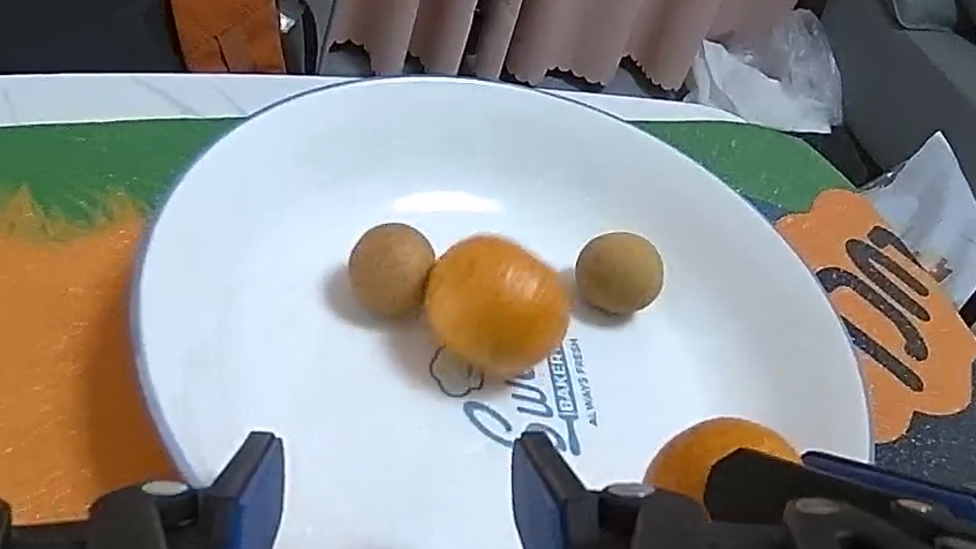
**Is the tangerine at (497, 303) narrow enough to go between the gripper's fingers at their full opening of 0.7 inches? Reply YES or NO.**
NO.

**Looking at the picture, is the tangerine down or up from the white plate at (400, 538)? Just say which.**
Up.

